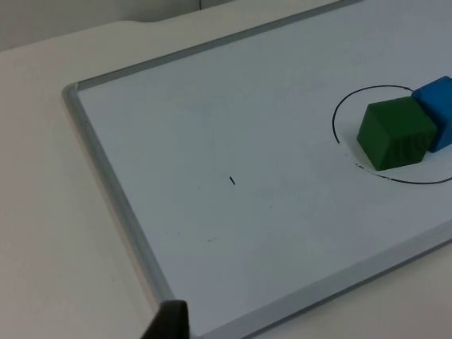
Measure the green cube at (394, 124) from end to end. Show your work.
Actual size ≈ 6.8 cm
Endpoints: (390, 100), (403, 165)
Apparent size = √((403 - 390)² + (165 - 100)²) = 66 px
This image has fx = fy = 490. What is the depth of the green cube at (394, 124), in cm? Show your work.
Distance = focal length × actual size / apparent size = 490 × 6.8 / 66 = 50.5 cm
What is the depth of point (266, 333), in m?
0.404
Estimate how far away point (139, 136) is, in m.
0.562
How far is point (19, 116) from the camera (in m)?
0.595
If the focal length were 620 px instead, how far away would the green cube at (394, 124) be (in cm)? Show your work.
Distance = focal length × actual size / apparent size = 620 × 6.8 / 66 = 63.9 cm
